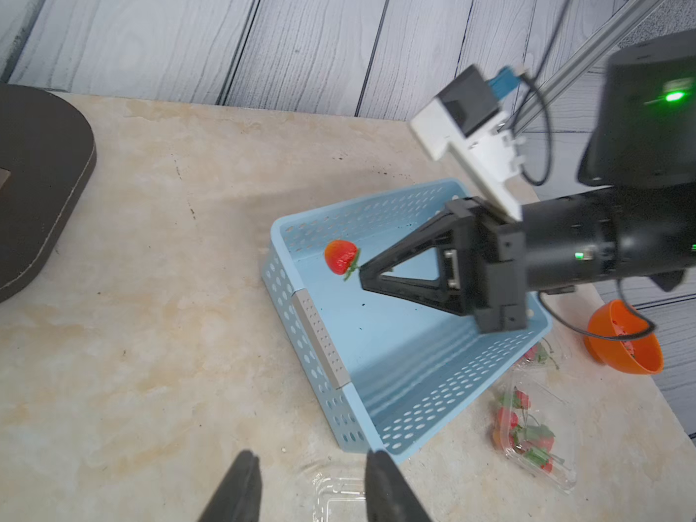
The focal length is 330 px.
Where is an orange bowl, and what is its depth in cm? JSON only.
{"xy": [632, 356], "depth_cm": 50.9}
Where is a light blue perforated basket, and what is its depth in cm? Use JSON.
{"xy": [399, 362], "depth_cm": 37.2}
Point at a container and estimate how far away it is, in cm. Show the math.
Position in the image: (537, 430)
Edges: (500, 403), (578, 446)
Apparent size = √((578 - 500)² + (446 - 403)²) = 89 px
Actual size ≈ 11.1 cm
Depth = focal length × actual size / apparent size = 330 × 11.1 / 89 = 41.2 cm
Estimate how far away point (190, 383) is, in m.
0.284
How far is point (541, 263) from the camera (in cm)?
19.4
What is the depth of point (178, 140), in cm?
38.3
